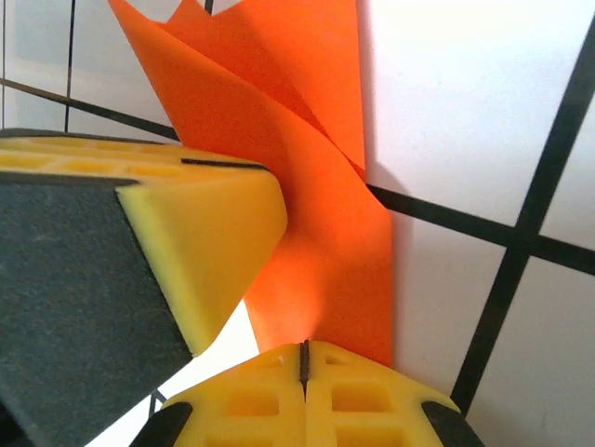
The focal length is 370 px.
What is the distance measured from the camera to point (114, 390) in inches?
2.65

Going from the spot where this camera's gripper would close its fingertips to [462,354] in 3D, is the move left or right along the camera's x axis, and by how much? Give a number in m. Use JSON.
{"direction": "right", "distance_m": 0.031}

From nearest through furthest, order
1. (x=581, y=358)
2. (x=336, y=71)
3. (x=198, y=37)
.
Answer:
(x=581, y=358)
(x=336, y=71)
(x=198, y=37)

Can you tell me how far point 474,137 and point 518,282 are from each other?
2.8 centimetres

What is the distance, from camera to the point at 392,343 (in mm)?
82

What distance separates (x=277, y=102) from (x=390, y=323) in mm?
57

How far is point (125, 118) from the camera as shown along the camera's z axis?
5.72 inches

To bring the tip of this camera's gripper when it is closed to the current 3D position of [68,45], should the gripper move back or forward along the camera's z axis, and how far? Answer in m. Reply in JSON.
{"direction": "forward", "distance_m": 0.080}

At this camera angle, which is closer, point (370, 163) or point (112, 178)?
point (112, 178)

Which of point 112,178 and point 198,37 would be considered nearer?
point 112,178

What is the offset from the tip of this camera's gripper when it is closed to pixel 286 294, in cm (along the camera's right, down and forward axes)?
(-0.5, -1.7, 0.3)

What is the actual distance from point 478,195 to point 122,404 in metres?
0.08

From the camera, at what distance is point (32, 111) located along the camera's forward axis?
20.7 cm

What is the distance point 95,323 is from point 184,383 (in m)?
0.08

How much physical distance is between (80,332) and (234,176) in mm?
40

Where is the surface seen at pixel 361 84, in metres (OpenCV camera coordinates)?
(0.014, -0.032, 0.082)

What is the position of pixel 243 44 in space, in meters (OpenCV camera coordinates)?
(-0.014, -0.048, 0.096)

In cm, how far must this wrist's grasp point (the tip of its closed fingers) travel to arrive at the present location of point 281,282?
2.1

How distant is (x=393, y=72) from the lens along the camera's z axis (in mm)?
78

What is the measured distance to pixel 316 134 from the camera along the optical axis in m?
0.08

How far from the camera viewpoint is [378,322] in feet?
0.27

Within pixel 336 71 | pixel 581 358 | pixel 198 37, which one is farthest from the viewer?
pixel 198 37

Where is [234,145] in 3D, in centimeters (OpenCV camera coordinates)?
(-1.7, -2.2, 9.7)

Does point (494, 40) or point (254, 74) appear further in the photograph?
point (254, 74)

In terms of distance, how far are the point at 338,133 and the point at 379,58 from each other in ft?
0.06

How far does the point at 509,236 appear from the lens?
0.220ft

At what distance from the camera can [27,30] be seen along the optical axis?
20.3cm
